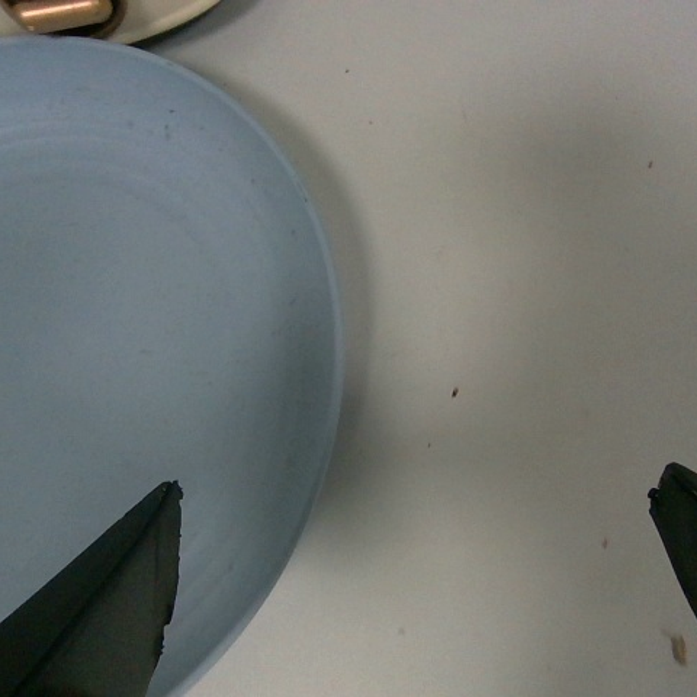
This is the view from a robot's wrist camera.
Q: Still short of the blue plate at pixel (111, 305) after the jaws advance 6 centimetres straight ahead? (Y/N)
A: Y
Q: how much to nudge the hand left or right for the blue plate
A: left: 8.5 centimetres
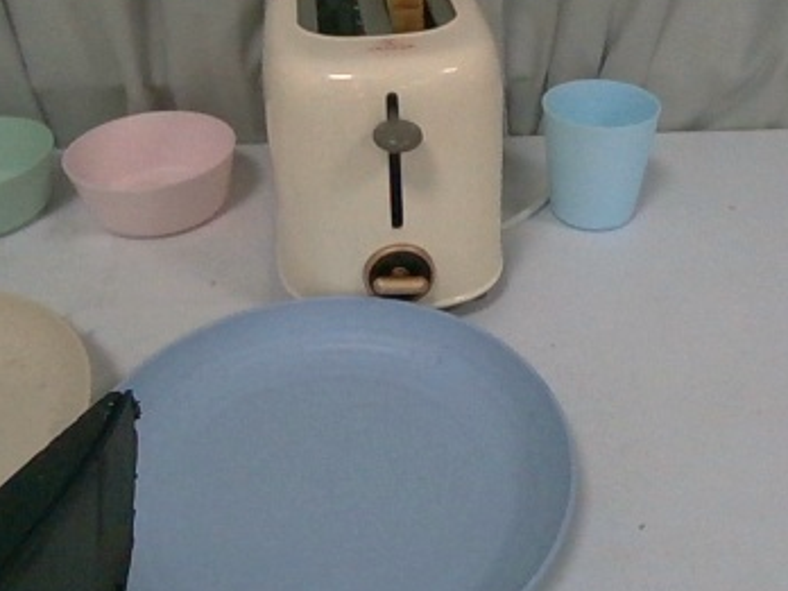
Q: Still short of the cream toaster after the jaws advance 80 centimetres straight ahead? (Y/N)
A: N
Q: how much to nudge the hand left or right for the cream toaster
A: left: 1.4 centimetres
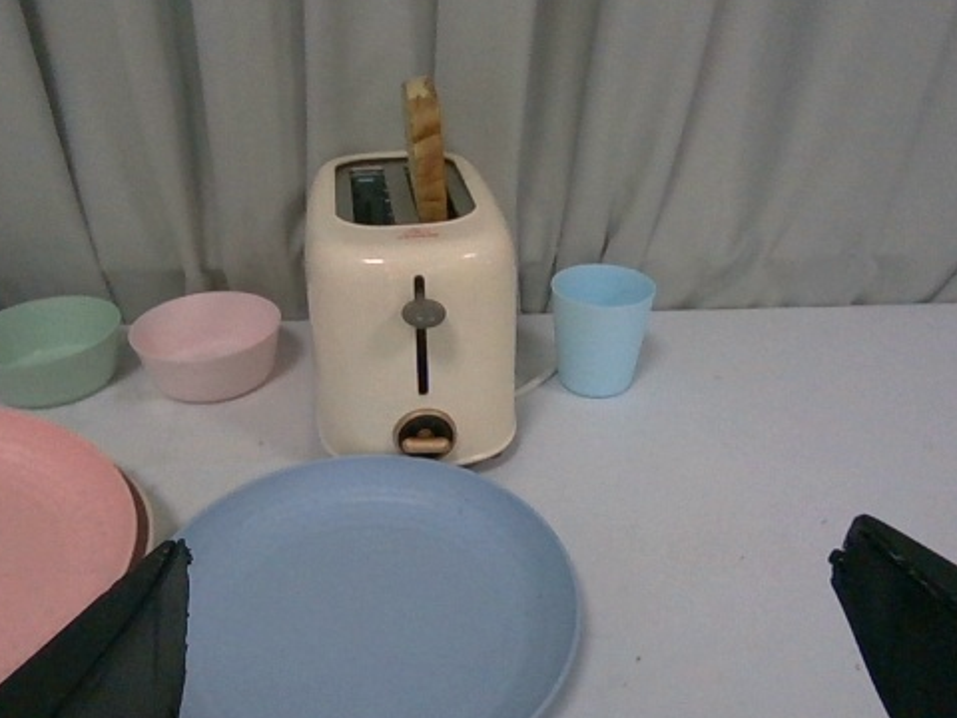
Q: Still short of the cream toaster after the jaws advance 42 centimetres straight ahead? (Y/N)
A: N
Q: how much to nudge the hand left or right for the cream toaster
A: left: 1.2 centimetres
